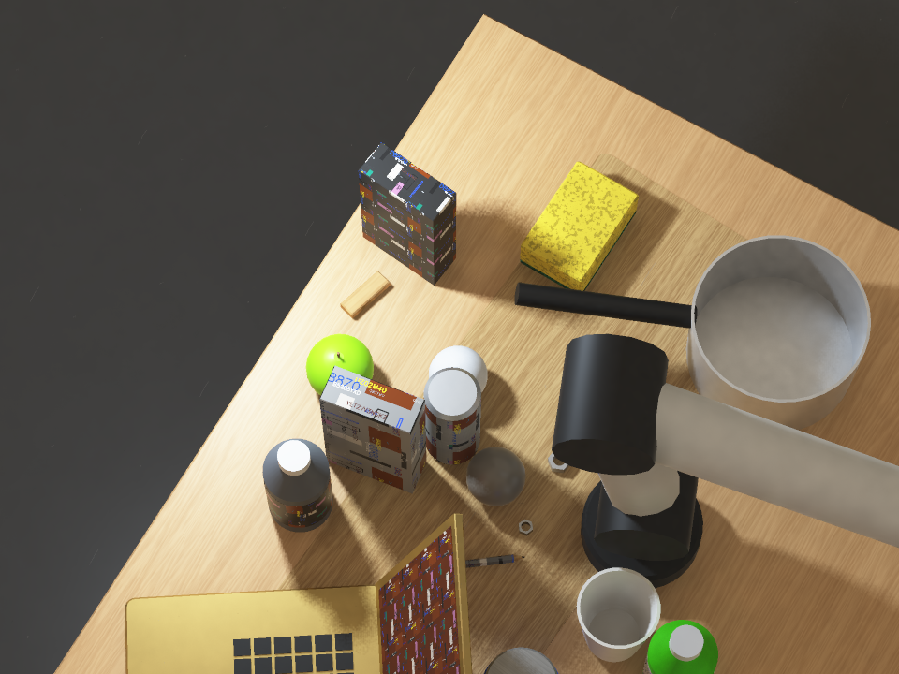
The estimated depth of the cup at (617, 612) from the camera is 2.8 m.
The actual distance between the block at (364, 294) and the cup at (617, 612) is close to 0.4 m.
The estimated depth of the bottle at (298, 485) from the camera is 2.7 m.
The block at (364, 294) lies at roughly 2.9 m from the camera.
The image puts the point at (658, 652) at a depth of 2.7 m.
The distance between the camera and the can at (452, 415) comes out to 2.7 m.
